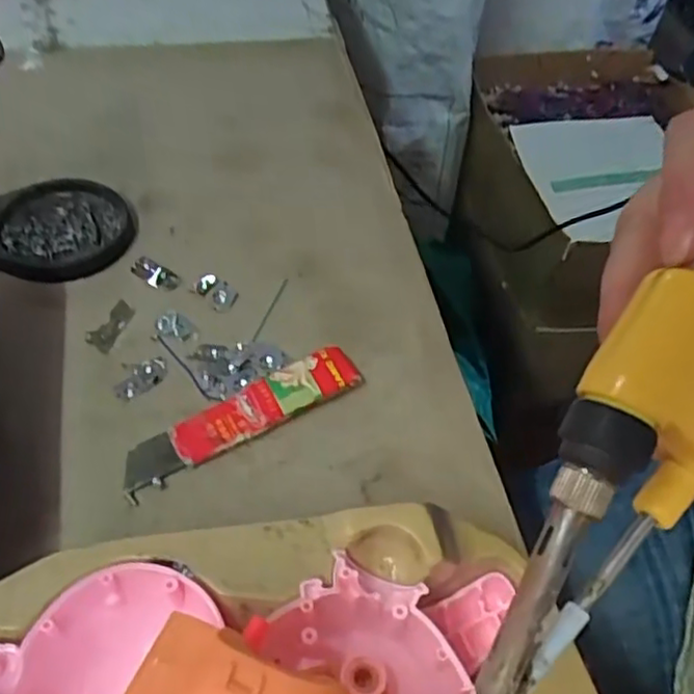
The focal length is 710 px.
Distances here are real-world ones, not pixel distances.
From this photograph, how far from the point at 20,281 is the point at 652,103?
2.563ft

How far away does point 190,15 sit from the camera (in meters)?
0.50

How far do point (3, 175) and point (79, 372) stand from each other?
14.6cm

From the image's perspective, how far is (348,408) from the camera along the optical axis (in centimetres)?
30.8

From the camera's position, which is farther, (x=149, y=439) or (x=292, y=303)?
(x=292, y=303)

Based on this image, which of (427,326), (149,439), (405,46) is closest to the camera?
(149,439)

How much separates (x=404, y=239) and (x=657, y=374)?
9.45 inches

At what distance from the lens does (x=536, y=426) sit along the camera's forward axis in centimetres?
84.8

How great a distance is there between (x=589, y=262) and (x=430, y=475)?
1.503 feet

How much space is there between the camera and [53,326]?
32.6 centimetres

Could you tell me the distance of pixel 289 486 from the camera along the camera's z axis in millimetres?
284

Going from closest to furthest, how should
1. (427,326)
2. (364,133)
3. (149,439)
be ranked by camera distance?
(149,439), (427,326), (364,133)

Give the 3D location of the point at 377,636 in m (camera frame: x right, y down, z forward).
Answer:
(0.009, 0.089, 0.217)

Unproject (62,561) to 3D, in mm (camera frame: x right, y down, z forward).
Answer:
(-84, 64, 210)

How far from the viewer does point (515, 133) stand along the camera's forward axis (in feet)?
2.69

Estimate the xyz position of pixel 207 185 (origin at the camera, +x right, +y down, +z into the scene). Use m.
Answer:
(-0.077, -0.089, 0.390)

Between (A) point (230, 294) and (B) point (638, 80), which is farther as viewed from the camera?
(B) point (638, 80)

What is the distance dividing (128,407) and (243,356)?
0.177 ft

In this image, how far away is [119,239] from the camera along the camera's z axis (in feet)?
1.15

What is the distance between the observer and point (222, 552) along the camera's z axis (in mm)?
214

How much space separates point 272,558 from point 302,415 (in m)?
0.09

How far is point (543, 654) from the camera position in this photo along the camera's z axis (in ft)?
0.51

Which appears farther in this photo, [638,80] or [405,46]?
[638,80]
